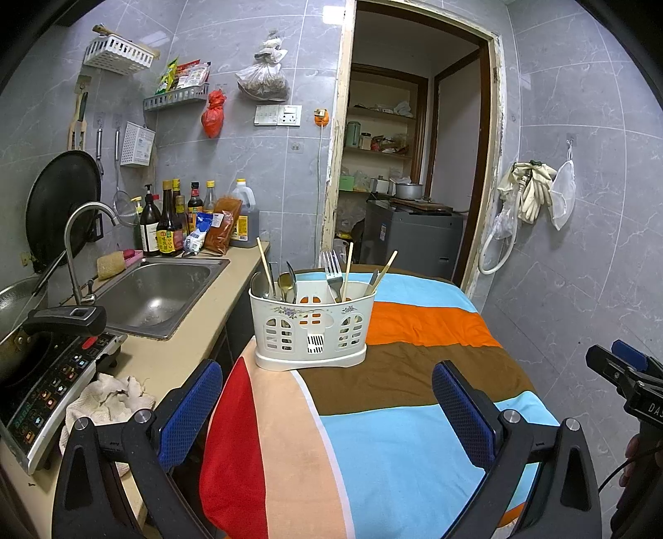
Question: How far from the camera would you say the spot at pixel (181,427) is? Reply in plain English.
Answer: It's 6.8 centimeters away.

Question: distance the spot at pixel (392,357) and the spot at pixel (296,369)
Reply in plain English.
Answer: About 17.1 centimeters, straight-line.

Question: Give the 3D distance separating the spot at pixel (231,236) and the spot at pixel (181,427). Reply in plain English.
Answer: Around 89.9 centimeters, point to point.

